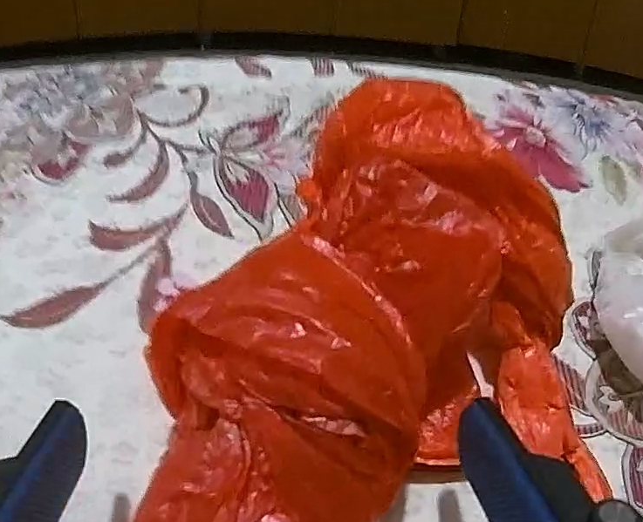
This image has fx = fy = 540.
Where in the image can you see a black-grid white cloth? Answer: black-grid white cloth not visible
What is the depth value of pixel [621, 403] in inches? Digits only. Answer: 6.5
